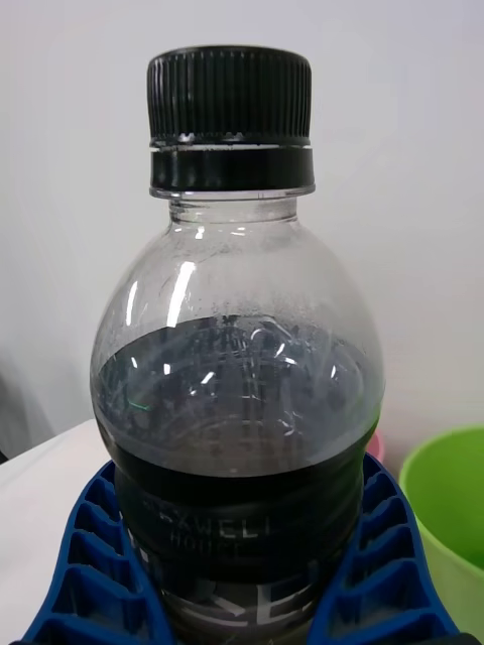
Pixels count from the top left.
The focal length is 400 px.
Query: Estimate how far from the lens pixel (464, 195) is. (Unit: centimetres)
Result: 30.9
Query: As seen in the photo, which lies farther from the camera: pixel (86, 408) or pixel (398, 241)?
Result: pixel (86, 408)
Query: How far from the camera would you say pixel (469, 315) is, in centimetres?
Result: 33.6
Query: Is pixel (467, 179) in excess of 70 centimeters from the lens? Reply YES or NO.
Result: NO
